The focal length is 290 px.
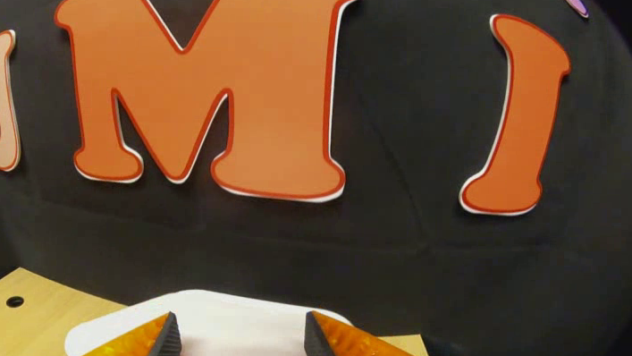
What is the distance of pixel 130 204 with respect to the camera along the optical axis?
32.2 centimetres

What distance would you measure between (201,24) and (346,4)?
0.459 ft

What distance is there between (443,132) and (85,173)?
1.488 feet

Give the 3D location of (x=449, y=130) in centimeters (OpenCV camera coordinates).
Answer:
(15.4, -6.1, 29.6)

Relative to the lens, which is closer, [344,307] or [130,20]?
[130,20]

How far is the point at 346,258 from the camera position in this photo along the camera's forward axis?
1.227ft

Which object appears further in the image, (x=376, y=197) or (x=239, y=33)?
(x=376, y=197)

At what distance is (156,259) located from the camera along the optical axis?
373mm

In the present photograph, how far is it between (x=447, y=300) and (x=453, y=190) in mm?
252

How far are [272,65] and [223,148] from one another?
111mm

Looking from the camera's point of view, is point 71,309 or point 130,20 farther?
point 71,309

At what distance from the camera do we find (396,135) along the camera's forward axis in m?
0.297

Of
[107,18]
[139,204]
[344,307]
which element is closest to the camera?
[107,18]

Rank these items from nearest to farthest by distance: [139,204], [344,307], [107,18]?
[107,18], [139,204], [344,307]

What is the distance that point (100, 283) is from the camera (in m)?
0.408

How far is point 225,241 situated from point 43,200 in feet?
1.125

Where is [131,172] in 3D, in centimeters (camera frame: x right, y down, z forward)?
(-22.0, -1.1, 29.3)

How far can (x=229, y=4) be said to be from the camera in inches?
8.49

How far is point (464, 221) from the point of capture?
356 millimetres

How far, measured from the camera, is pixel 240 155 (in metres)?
0.288

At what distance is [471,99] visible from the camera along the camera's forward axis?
0.280m

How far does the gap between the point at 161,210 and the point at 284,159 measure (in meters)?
0.183

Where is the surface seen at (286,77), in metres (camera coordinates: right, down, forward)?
(-0.023, -0.107, 0.254)
